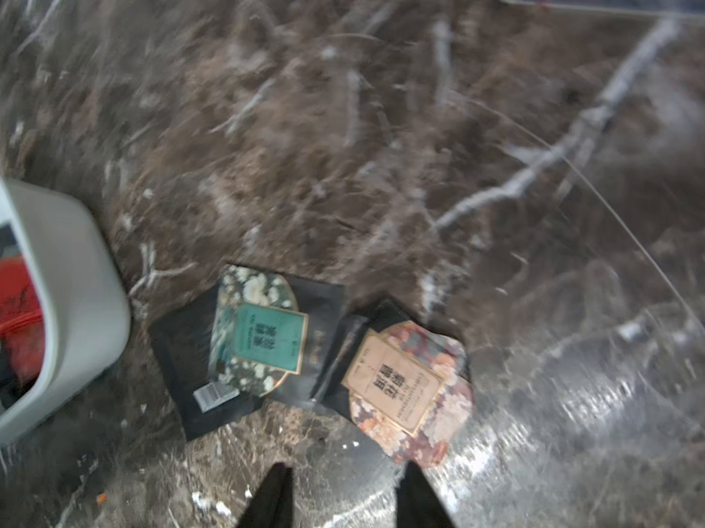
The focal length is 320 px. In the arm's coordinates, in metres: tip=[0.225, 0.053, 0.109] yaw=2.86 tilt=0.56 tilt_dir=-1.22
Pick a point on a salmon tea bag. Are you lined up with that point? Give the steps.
Salmon tea bag: at (402, 389)
Spot straight below the gripper: (399, 381)
Gap right in the picture: about 0.001 m
Gap up in the picture: about -0.005 m
Picture right, in the arm's axes = (cos(yaw), sin(yaw)) = (cos(2.86), sin(2.86)) = (-0.961, 0.278)
Picture up, in the arm's axes = (-sin(yaw), cos(yaw)) = (-0.278, -0.961)
Move = gap right * picture right + gap up * picture up = 0.001 * (-0.961, 0.278) + (-0.005) * (-0.278, -0.961) = (0.000, 0.005) m
New position = tip + move = (0.225, 0.053) + (0.000, 0.005) = (0.225, 0.058) m
Length of the move = sqrt(0.000^2 + 0.005^2) = 0.005 m
Lined up (within 0.02 m)? 0.005 < 0.02, so yes
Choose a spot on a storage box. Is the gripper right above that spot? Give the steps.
Storage box: at (76, 275)
Spot straight below the gripper: (399, 381)
Gap right in the picture: about -0.220 m
Gap up in the picture: about 0.057 m
Picture right, in the arm's axes = (cos(yaw), sin(yaw)) = (cos(2.86), sin(2.86)) = (-0.961, 0.278)
Picture up, in the arm's axes = (-sin(yaw), cos(yaw)) = (-0.278, -0.961)
Move = gap right * picture right + gap up * picture up = -0.220 * (-0.961, 0.278) + 0.057 * (-0.278, -0.961) = (0.196, -0.116) m
New position = tip + move = (0.225, 0.053) + (0.196, -0.116) = (0.421, -0.063) m
Length of the move = sqrt(0.196^2 + (-0.116)^2) = 0.228 m
Lined up (within 0.02 m)? 0.228 >= 0.02, so no
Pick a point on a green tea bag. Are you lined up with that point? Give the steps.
Green tea bag: at (266, 339)
Spot straight below the gripper: (399, 381)
Gap right in the picture: about -0.088 m
Gap up in the picture: about 0.017 m
Picture right, in the arm's axes = (cos(yaw), sin(yaw)) = (cos(2.86), sin(2.86)) = (-0.961, 0.278)
Picture up, in the arm's axes = (-sin(yaw), cos(yaw)) = (-0.278, -0.961)
Move = gap right * picture right + gap up * picture up = -0.088 * (-0.961, 0.278) + 0.017 * (-0.278, -0.961) = (0.080, -0.041) m
New position = tip + move = (0.225, 0.053) + (0.080, -0.041) = (0.305, 0.012) m
Length of the move = sqrt(0.080^2 + (-0.041)^2) = 0.090 m
Lined up (within 0.02 m)? 0.090 >= 0.02, so no
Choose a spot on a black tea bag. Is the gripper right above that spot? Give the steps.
Black tea bag: at (184, 355)
Spot straight below the gripper: (399, 381)
Gap right in the picture: about -0.159 m
Gap up in the picture: about 0.003 m
Picture right, in the arm's axes = (cos(yaw), sin(yaw)) = (cos(2.86), sin(2.86)) = (-0.961, 0.278)
Picture up, in the arm's axes = (-sin(yaw), cos(yaw)) = (-0.278, -0.961)
Move = gap right * picture right + gap up * picture up = -0.159 * (-0.961, 0.278) + 0.003 * (-0.278, -0.961) = (0.152, -0.047) m
New position = tip + move = (0.225, 0.053) + (0.152, -0.047) = (0.377, 0.006) m
Length of the move = sqrt(0.152^2 + (-0.047)^2) = 0.159 m
Lined up (within 0.02 m)? 0.159 >= 0.02, so no
